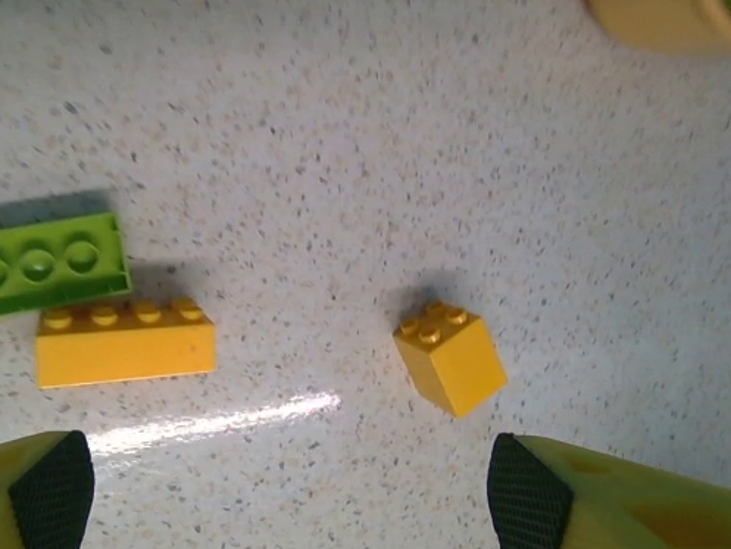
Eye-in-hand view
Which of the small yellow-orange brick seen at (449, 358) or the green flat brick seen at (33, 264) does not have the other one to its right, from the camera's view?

The small yellow-orange brick

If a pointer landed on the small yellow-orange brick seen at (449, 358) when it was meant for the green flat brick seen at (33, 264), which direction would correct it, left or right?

Left

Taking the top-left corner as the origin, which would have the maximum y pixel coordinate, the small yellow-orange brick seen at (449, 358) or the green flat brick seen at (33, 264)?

The small yellow-orange brick

